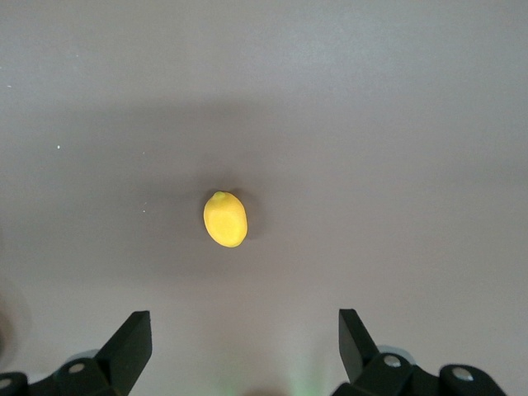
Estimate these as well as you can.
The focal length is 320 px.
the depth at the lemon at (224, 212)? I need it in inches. 18.4
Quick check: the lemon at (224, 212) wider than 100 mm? No.
